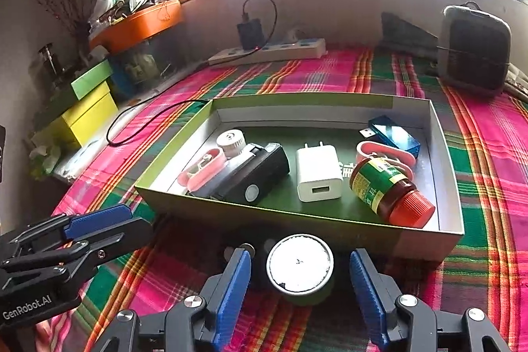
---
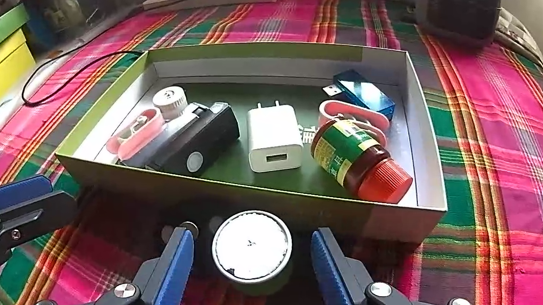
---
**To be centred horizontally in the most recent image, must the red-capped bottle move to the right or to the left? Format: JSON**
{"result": "left"}

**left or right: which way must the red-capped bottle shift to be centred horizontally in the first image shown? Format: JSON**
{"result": "left"}

